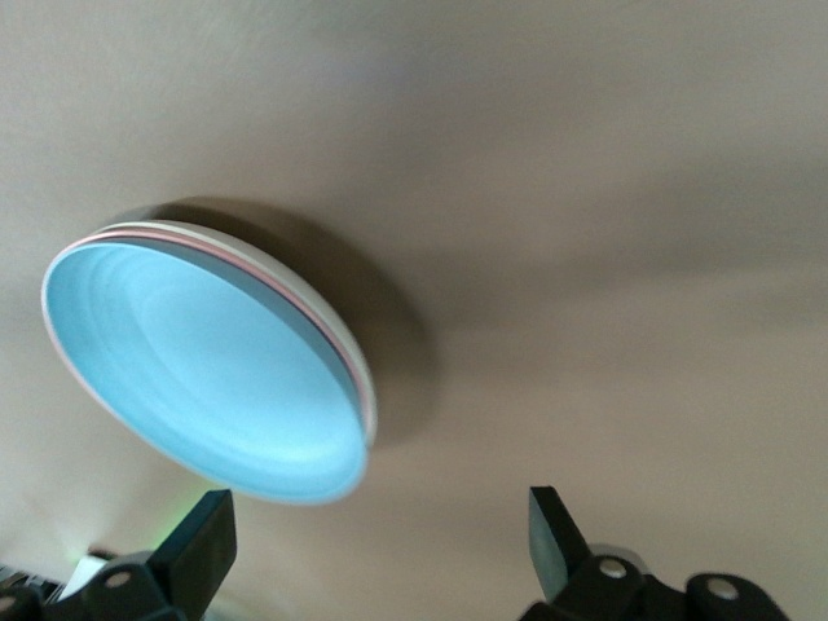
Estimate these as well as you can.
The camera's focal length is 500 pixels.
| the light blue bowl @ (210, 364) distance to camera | 31.2 cm |
